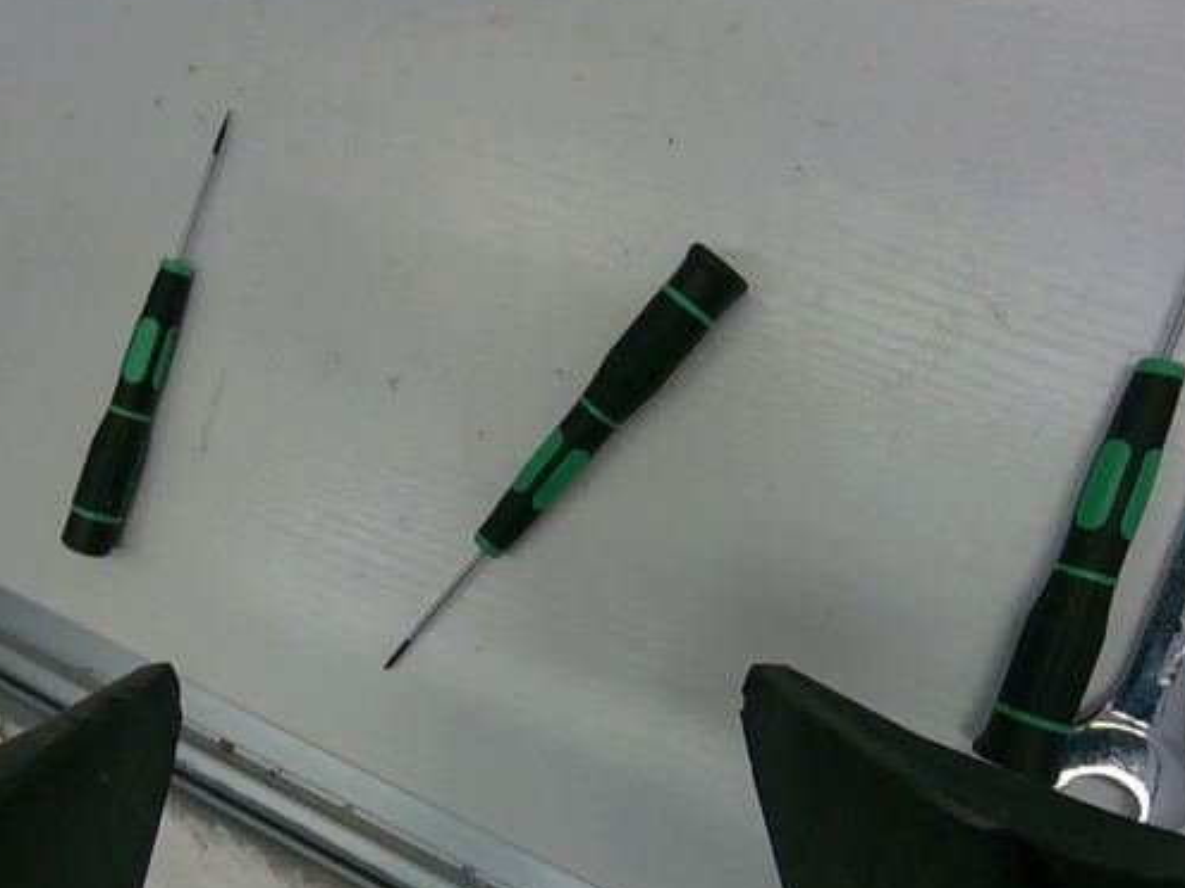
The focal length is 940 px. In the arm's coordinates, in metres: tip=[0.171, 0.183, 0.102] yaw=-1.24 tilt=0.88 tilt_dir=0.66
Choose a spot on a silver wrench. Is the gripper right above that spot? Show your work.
Silver wrench: at (1152, 731)
Going straight down, the gripper lands at: (614, 618)
Gap right in the image: about 0.125 m
Gap up in the image: about -0.023 m
Image right, in the arm's axes = (cos(yaw), sin(yaw)) = (cos(-1.24), sin(-1.24)) = (0.325, -0.946)
Image up, in the arm's axes = (-sin(yaw), cos(yaw)) = (0.946, 0.325)
Move = gap right * image right + gap up * image up = 0.125 * (0.325, -0.946) + (-0.023) * (0.946, 0.325) = (0.019, -0.126) m
Goal = tip + move = (0.171, 0.183) + (0.019, -0.126) = (0.190, 0.057) m
Length of the move = sqrt(0.019^2 + (-0.126)^2) = 0.127 m
Lined up (within 0.02 m)? 0.127 >= 0.02, so no
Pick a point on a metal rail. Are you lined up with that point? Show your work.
Metal rail: at (409, 803)
Going straight down, the gripper lands at: (614, 618)
Gap right in the image: about -0.062 m
Gap up in the image: about -0.058 m
Image right, in the arm's axes = (cos(yaw), sin(yaw)) = (cos(-1.24), sin(-1.24)) = (0.325, -0.946)
Image up, in the arm's axes = (-sin(yaw), cos(yaw)) = (0.946, 0.325)
Move = gap right * image right + gap up * image up = -0.062 * (0.325, -0.946) + (-0.058) * (0.946, 0.325) = (-0.075, 0.040) m
Goal = tip + move = (0.171, 0.183) + (-0.075, 0.040) = (0.096, 0.223) m
Length of the move = sqrt((-0.075)^2 + 0.040^2) = 0.085 m
Lined up (within 0.02 m)? 0.085 >= 0.02, so no
